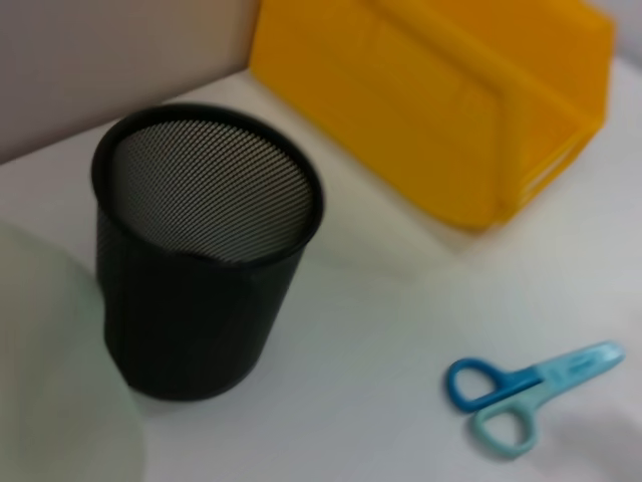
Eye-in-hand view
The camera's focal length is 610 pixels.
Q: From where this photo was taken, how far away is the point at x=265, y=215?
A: 0.267 metres
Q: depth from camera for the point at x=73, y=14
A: 0.306 metres
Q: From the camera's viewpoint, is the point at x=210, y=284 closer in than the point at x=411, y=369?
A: yep
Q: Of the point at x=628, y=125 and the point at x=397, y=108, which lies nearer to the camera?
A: the point at x=397, y=108
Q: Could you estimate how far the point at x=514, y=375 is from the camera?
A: 0.325 metres
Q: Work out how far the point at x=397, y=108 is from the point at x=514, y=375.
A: 0.164 metres
